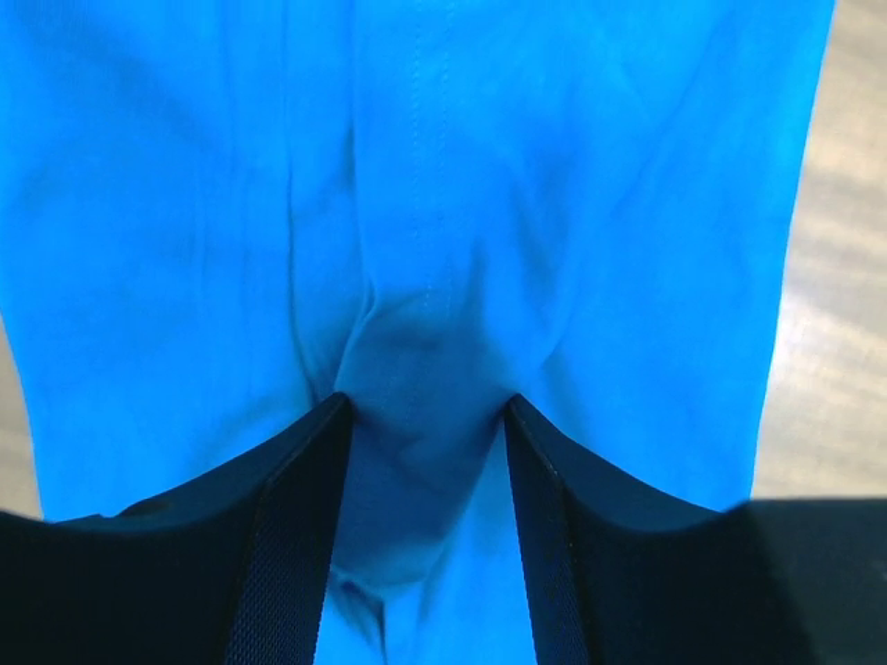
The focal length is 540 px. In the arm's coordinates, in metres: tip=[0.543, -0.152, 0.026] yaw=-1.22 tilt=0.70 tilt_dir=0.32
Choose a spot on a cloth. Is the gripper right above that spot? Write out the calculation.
Cloth: pixel (426, 208)
Where the gripper would land: (426, 399)
Gap right in the picture ~ 0.001 m
Gap up in the picture ~ 0.051 m
Picture right, in the arm's axes = (cos(yaw), sin(yaw)) = (cos(-1.22), sin(-1.22)) = (0.344, -0.939)
Picture up, in the arm's axes = (-sin(yaw), cos(yaw)) = (0.939, 0.344)
Move = gap right * picture right + gap up * picture up = 0.001 * (0.344, -0.939) + 0.051 * (0.939, 0.344) = (0.048, 0.017) m
Goal = tip + move = (0.543, -0.152) + (0.048, 0.017) = (0.591, -0.135) m
Length of the move = sqrt(0.048**2 + 0.017**2) = 0.051 m
Lined up (within 0.02 m)? 0.051 >= 0.02, so no
